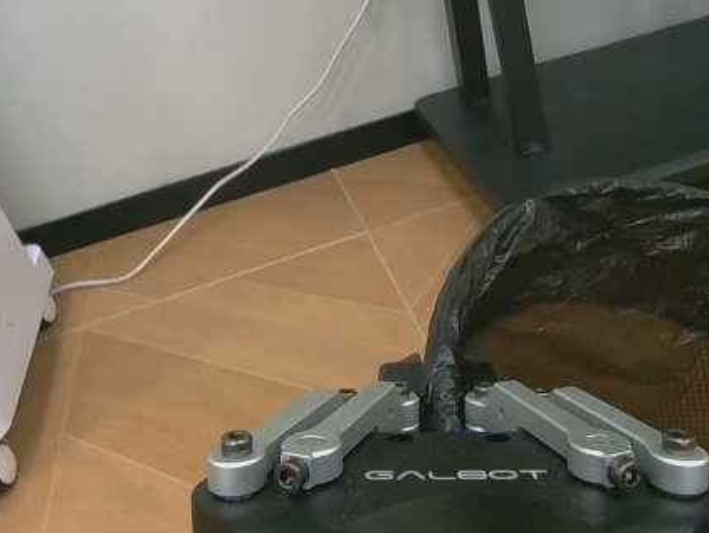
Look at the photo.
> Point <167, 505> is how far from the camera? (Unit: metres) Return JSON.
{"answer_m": 0.637}
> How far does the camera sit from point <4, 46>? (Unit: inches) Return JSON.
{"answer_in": 36.6}
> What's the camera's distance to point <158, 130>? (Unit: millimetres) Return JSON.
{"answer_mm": 1041}
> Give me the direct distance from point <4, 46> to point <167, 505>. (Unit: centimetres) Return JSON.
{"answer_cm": 67.9}
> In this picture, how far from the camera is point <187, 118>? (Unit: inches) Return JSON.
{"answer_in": 41.0}
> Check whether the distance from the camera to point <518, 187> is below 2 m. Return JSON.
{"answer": true}
